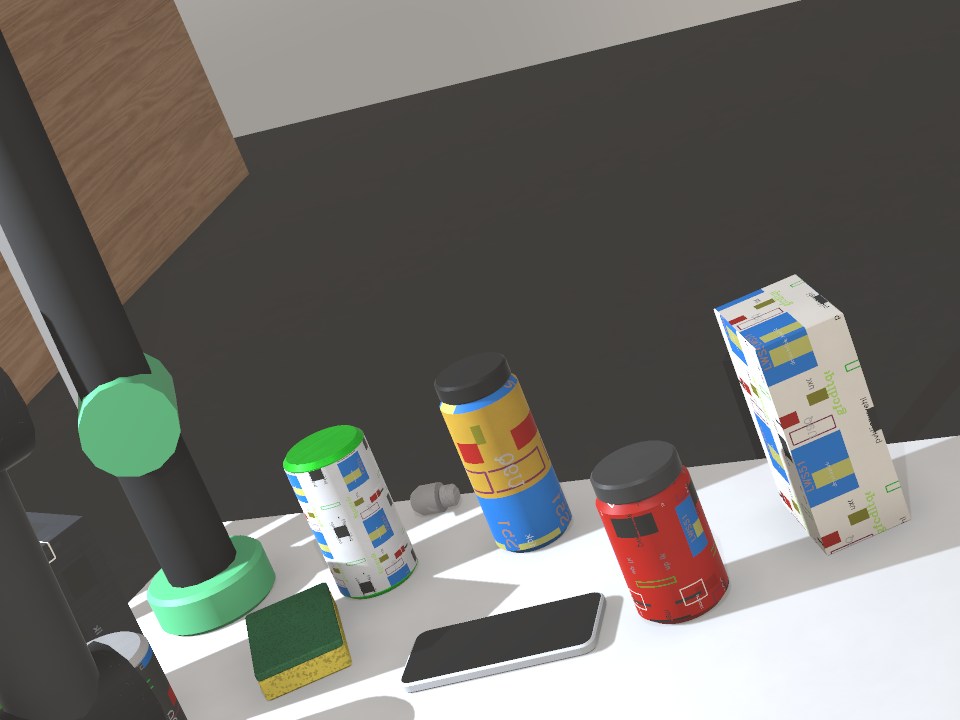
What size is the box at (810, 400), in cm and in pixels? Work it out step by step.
Real size ≈ 18.3 cm
Endpoints: (769, 285), (860, 541)
Size in pixels = √((860 − 769)² + (541 − 285)²) = 272 px
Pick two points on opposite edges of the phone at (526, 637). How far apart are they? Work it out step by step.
Real size ≈ 14.6 cm
Endpoints: (405, 665), (602, 620)
Size in pixels = √((602 − 405)² + (665 − 620)²) = 202 px
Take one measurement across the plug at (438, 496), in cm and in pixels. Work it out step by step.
Real size ≈ 4.1 cm
Endpoints: (410, 502), (459, 493)
Size in pixels = √((459 − 410)² + (502 − 493)²) = 50 px
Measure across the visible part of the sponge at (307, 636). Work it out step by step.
Real size ≈ 7.1 cm
Endpoints: (252, 660), (341, 622)
Size in pixels = √((341 − 252)² + (660 − 622)²) = 97 px
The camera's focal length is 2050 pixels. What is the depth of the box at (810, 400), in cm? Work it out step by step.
Distance from the camera = focal length × real size / size in pixels = 2050 × 18.3 / 272 = 137.9 cm
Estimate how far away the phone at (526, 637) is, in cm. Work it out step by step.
Distance from the camera = focal length × real size / size in pixels = 2050 × 14.6 / 202 = 148.2 cm
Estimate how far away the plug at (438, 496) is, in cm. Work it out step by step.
Distance from the camera = focal length × real size / size in pixels = 2050 × 4.1 / 50 = 168.1 cm
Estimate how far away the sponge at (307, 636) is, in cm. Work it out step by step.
Distance from the camera = focal length × real size / size in pixels = 2050 × 7.1 / 97 = 150.1 cm
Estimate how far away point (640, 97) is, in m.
5.639
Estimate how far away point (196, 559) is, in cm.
161.9
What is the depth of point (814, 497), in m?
1.362
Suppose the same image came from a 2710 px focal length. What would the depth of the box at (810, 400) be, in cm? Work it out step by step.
Distance from the camera = focal length × real size / size in pixels = 2710 × 18.3 / 272 = 182.3 cm
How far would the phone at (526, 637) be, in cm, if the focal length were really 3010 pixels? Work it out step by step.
Distance from the camera = focal length × real size / size in pixels = 3010 × 14.6 / 202 = 217.6 cm
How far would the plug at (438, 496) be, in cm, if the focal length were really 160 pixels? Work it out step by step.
Distance from the camera = focal length × real size / size in pixels = 160 × 4.1 / 50 = 13.1 cm
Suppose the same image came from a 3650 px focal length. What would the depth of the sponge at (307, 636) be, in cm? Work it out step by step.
Distance from the camera = focal length × real size / size in pixels = 3650 × 7.1 / 97 = 267.2 cm
